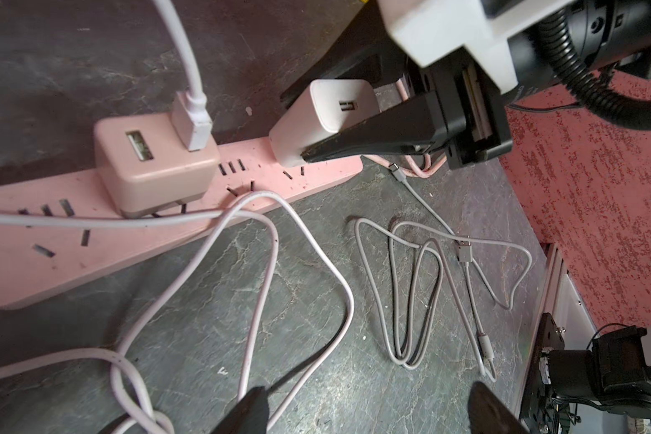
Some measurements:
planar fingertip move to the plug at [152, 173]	Left: 8.6cm / up: 5.9cm.
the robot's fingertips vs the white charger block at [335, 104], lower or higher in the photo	Lower.
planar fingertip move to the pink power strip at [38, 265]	Left: 13.7cm / up: 2.6cm.
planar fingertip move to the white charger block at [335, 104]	Left: 1.7cm / up: 8.0cm.
